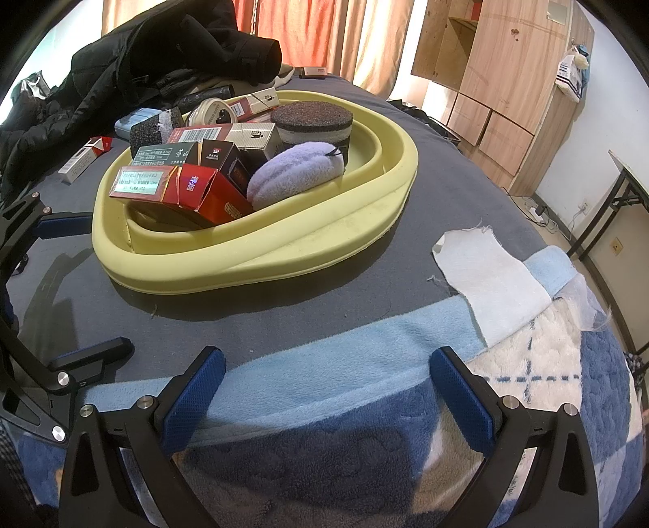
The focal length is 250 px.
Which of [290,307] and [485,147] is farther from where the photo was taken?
[485,147]

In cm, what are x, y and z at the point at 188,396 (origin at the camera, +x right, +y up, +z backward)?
(-5.3, -4.6, -8.1)

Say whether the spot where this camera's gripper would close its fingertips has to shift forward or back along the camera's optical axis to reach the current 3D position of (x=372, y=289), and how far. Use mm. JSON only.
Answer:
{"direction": "forward", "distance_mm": 42}

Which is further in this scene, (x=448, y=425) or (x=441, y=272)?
(x=441, y=272)

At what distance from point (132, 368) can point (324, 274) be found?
15.0 centimetres

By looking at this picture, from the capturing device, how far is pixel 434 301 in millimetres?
168

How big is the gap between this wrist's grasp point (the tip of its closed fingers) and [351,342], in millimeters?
23

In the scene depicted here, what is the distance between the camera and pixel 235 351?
141 mm

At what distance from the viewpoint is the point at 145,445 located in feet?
0.16

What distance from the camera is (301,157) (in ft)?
0.45

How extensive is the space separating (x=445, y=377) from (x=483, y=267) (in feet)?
0.39

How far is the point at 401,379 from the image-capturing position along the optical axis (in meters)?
0.13

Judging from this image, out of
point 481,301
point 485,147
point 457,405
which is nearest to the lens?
point 457,405

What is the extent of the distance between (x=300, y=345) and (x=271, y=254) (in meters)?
0.06

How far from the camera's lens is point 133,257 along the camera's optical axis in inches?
4.35

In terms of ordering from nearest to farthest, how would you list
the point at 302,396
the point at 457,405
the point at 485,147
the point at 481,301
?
the point at 457,405 < the point at 302,396 < the point at 481,301 < the point at 485,147

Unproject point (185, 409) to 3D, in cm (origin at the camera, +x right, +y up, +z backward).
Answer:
(-5.3, -5.0, -7.7)

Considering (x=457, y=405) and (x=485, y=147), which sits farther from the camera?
(x=485, y=147)

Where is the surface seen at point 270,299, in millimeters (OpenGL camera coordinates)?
(-34, -14, -164)

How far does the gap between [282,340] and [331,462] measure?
76 millimetres

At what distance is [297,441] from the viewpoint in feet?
0.35

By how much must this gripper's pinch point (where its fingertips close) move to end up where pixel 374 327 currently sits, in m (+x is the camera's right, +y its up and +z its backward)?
(0.031, 0.006, -0.022)

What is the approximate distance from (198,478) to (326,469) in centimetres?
6.7

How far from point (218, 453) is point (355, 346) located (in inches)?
3.88

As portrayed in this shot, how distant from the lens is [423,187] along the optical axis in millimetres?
243

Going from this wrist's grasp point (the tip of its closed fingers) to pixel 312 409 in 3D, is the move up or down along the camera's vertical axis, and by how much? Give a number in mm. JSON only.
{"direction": "down", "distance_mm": 32}

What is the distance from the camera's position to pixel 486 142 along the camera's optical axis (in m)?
1.29
